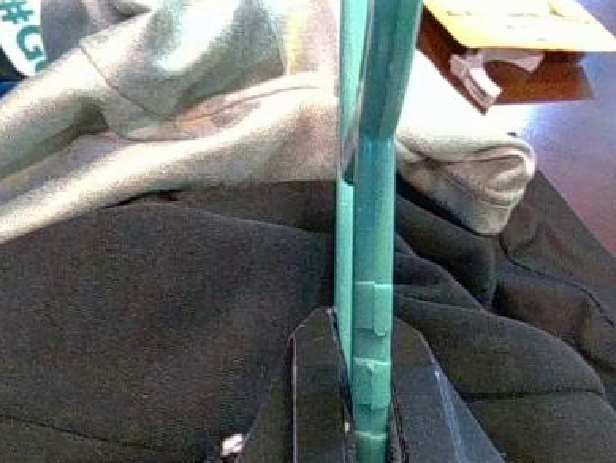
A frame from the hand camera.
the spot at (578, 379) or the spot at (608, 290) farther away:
The spot at (608, 290).
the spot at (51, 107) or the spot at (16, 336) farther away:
The spot at (51, 107).
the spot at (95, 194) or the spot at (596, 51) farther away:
The spot at (596, 51).
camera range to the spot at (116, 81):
0.16 meters.
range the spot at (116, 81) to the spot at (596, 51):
0.32 meters.
